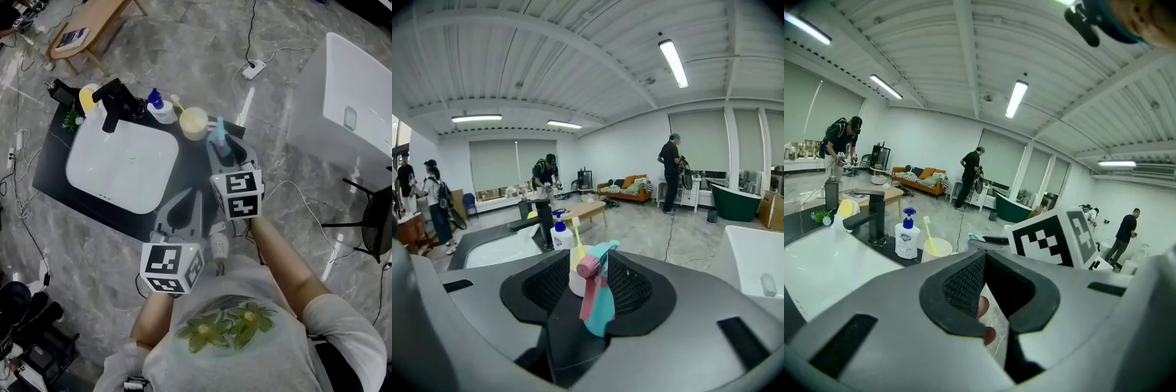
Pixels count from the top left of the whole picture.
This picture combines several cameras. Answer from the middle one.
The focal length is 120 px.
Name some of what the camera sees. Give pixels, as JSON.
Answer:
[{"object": "spray bottle", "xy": [598, 302]}]

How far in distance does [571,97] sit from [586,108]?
0.746m

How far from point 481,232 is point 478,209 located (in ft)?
12.962

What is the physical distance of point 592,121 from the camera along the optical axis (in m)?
3.361

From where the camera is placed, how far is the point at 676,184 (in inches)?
76.13

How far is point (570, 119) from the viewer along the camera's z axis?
349.4 centimetres

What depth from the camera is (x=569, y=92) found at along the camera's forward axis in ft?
6.688

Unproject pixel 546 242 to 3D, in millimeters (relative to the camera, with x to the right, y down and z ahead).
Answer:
(-153, 172, 395)

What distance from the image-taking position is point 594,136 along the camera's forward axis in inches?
175.22

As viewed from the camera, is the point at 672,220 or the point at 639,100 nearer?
the point at 672,220

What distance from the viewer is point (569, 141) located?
5.022 m

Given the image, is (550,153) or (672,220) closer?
(672,220)

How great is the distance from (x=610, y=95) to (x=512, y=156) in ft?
12.407

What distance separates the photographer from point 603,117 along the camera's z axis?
11.427 feet

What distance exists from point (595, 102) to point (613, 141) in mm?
1595

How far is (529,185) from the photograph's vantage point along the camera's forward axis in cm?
429.2

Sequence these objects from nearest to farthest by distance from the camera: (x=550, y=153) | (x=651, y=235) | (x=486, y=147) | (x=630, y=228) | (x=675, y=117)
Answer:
(x=651, y=235), (x=630, y=228), (x=675, y=117), (x=486, y=147), (x=550, y=153)

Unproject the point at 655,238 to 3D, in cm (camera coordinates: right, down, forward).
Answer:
(100.0, 62.6, 152.1)
